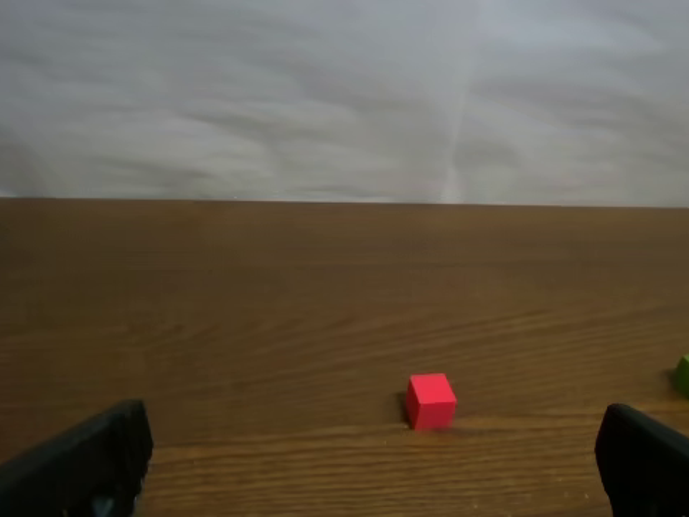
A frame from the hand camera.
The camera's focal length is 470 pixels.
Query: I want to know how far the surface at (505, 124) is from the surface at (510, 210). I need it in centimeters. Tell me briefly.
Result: As the crow flies, the surface at (505, 124) to the surface at (510, 210) is 12.4 centimeters.
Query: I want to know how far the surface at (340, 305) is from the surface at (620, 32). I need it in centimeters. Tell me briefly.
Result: As the crow flies, the surface at (340, 305) to the surface at (620, 32) is 51.3 centimeters.
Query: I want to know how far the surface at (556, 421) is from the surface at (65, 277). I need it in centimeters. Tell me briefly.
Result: As the crow flies, the surface at (556, 421) to the surface at (65, 277) is 44.4 centimeters.
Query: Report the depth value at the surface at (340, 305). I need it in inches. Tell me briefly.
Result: The camera is separated from the surface at (340, 305) by 17.3 inches.
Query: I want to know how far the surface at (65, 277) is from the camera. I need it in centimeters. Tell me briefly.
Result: The distance between the lens and the surface at (65, 277) is 44.9 centimeters.
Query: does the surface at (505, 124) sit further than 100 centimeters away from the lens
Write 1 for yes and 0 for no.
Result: 0
